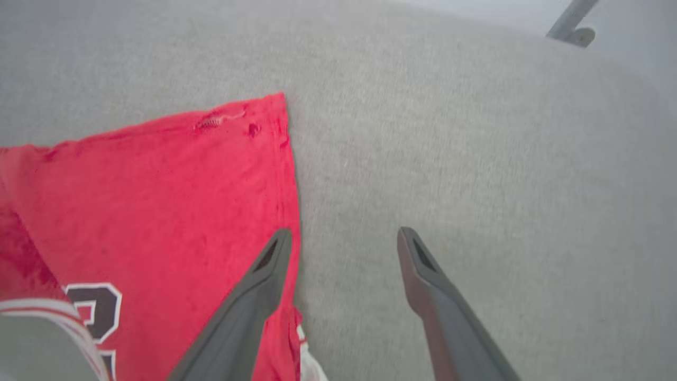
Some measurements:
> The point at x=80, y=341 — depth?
20.2cm
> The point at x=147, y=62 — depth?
27.4cm
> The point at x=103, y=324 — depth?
19.7cm
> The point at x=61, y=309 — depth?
20.0cm
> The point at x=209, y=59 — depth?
27.3cm
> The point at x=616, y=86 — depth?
29.5cm
